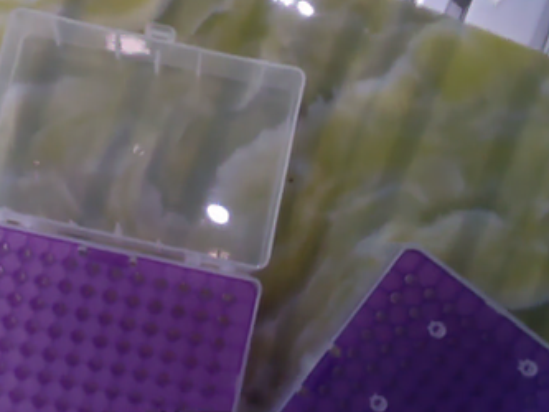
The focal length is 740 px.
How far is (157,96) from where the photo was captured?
325 mm

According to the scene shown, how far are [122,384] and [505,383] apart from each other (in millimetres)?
144

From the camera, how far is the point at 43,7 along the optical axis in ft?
1.053

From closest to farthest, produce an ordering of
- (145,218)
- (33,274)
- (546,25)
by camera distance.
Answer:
1. (33,274)
2. (145,218)
3. (546,25)

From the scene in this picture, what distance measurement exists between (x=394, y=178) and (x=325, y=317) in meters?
0.068

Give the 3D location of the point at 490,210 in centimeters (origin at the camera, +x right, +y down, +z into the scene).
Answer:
(9.3, 0.2, 34.0)

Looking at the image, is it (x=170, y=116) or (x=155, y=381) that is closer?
(x=155, y=381)

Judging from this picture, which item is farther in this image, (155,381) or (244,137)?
(244,137)

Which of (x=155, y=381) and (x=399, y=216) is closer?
(x=155, y=381)

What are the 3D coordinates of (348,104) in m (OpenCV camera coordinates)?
(0.032, -0.044, 0.334)

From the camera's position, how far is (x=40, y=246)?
0.276m

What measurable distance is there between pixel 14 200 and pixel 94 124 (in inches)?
1.93

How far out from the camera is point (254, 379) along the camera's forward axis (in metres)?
0.328

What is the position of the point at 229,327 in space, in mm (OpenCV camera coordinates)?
(-17, 46, 283)

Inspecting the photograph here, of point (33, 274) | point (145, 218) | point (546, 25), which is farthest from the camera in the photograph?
point (546, 25)

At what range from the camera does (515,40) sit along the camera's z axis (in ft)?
1.127

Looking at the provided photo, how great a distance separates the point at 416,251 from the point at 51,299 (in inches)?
5.52

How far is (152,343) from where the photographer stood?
0.280 metres

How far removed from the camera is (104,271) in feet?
0.913

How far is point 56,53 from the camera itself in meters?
0.321

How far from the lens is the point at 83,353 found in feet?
0.908

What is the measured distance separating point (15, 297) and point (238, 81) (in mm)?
133

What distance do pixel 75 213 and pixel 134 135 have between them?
43mm
